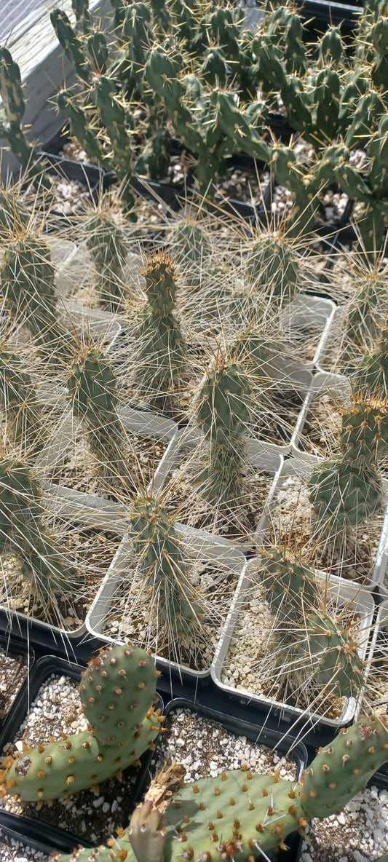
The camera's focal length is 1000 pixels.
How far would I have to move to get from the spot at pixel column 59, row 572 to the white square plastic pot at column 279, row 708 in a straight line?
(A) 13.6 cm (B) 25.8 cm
A
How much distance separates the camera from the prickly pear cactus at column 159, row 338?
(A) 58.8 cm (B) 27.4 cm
A
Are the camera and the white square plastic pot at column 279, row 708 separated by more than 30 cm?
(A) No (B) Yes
B
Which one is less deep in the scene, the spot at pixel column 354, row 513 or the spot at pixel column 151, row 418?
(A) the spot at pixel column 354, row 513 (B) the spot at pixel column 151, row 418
A
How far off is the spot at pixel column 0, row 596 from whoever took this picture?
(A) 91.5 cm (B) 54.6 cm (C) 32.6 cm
B
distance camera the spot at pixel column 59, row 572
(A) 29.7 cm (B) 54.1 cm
B
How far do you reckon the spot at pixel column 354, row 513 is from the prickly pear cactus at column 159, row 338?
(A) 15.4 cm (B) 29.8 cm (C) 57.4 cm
A
